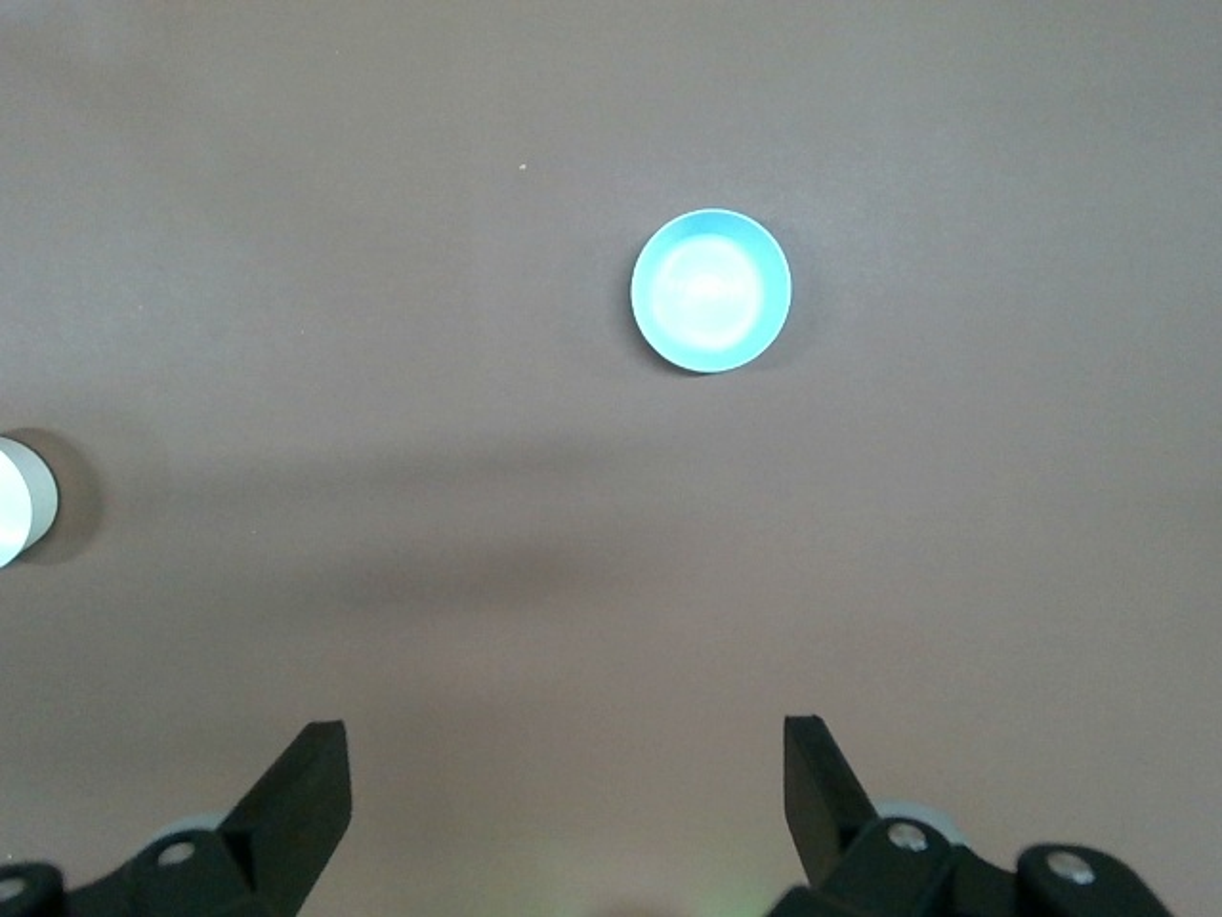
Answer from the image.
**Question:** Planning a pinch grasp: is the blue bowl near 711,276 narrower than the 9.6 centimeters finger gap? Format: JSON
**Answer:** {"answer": false}

